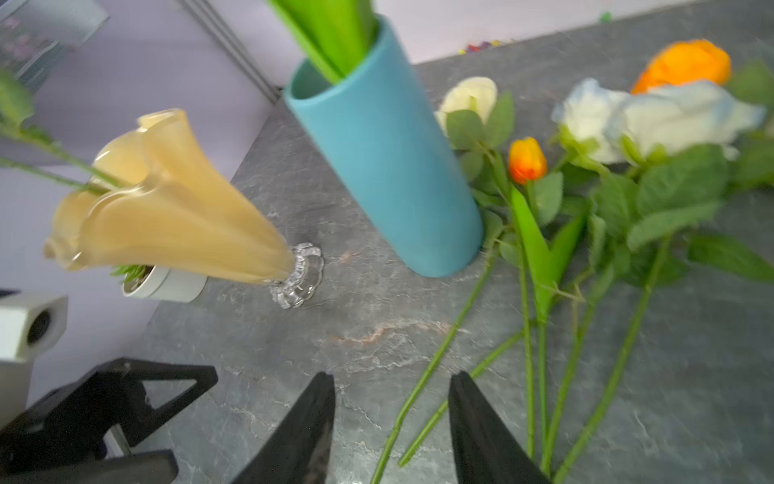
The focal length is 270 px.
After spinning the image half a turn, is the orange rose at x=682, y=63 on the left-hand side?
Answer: Yes.
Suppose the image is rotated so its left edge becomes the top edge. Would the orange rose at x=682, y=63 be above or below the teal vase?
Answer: Below.
